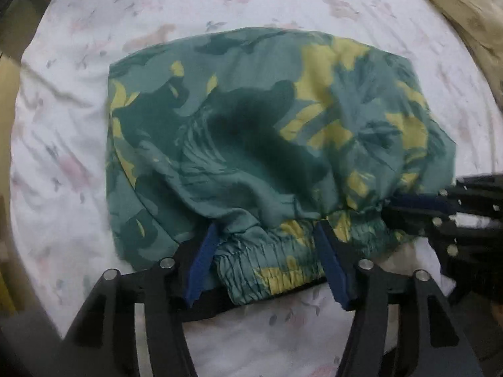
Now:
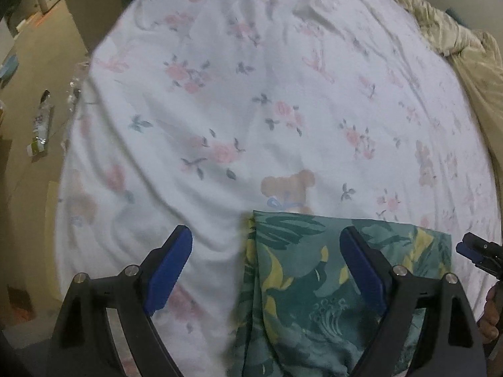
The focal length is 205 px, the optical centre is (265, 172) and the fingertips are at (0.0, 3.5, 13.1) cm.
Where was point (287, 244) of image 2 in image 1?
[129, 68]
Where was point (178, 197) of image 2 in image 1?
[70, 85]
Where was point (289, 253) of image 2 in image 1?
[132, 74]
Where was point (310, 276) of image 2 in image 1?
[163, 92]
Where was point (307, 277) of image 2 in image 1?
[159, 93]
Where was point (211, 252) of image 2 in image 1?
[88, 109]
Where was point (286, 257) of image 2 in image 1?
[129, 78]
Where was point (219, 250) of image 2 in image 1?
[93, 105]
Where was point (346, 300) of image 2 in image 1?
[211, 106]
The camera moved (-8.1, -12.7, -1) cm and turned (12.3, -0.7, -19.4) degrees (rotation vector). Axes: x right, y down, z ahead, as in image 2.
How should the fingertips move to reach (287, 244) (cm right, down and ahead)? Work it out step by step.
Match in image 1: (129, 68)
Lens distortion: too large to triangulate
Estimated depth ≈ 14.3 cm
Right of the camera ≈ 1.6 cm
Down from the camera ≈ 5.2 cm
From the fingertips = (right, down, depth) - fingertips = (1.6, 5.2, 14.3) - (0.0, 3.5, 13.1) = (1.6, 1.7, 1.2) cm
Would closing now pinch that exact spot? no
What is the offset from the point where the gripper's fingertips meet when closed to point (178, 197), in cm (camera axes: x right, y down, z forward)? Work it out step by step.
Match in image 1: (70, 85)
Lens distortion: too large to triangulate
Estimated depth ≈ 14.0 cm
Right of the camera ≈ -6.3 cm
Down from the camera ≈ 1.8 cm
From the fingertips = (right, down, depth) - fingertips = (-6.3, 1.8, 14.0) - (0.0, 3.5, 13.1) = (-6.3, -1.7, 0.9) cm
Would closing now pinch that exact spot? no
